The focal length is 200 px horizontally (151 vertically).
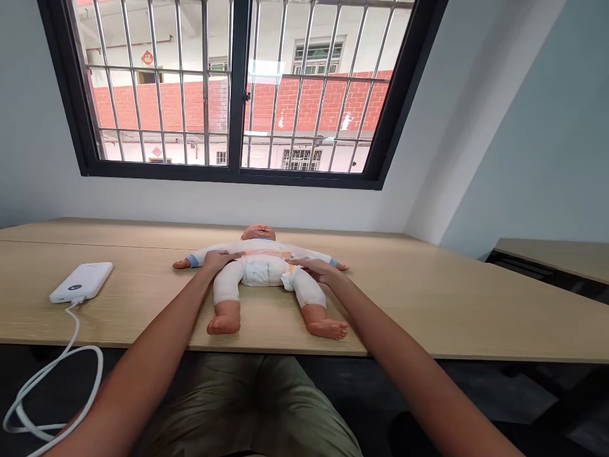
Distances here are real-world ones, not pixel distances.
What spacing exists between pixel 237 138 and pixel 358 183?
638 mm

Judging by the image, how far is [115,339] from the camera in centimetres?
24.7

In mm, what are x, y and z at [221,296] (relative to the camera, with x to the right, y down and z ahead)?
(-151, 165, 343)

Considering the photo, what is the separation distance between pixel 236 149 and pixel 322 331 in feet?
3.029

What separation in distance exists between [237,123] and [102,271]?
2.888 feet

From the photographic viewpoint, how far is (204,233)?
0.718m

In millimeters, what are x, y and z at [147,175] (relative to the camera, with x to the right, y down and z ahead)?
(-717, -330, 776)

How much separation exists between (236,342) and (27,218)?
58.43 inches

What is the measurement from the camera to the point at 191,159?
4.157m

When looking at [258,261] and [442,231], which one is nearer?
[258,261]

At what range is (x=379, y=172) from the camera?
1.070 metres

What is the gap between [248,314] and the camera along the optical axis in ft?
1.231

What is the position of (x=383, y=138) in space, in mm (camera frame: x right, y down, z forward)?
(337, -535, 1021)

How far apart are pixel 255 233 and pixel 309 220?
3.403ft

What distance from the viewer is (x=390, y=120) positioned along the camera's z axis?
0.992 metres

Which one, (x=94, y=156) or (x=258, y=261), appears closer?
(x=258, y=261)

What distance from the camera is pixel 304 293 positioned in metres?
0.403

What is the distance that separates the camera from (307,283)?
43.0 cm

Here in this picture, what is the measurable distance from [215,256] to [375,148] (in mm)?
981

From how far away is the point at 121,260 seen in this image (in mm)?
456
